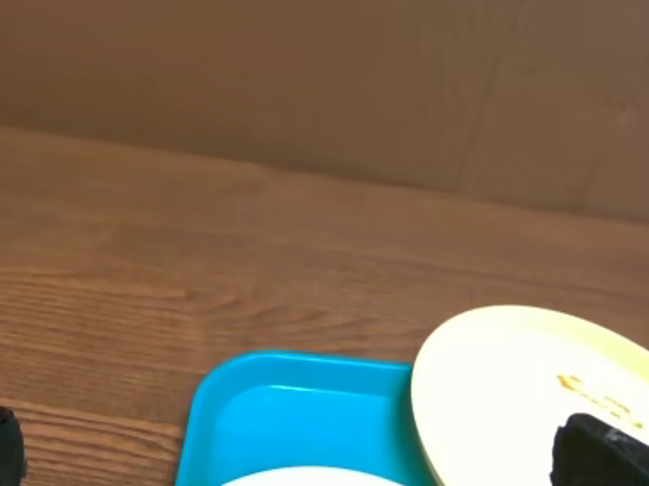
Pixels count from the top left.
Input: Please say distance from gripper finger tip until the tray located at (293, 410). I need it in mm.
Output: The separation between the fingertips and the tray located at (293, 410) measures 227 mm.
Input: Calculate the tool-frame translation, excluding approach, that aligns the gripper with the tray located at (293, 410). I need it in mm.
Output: To center the tray located at (293, 410) on the tool axis, the gripper moves 2 mm right and 151 mm down.
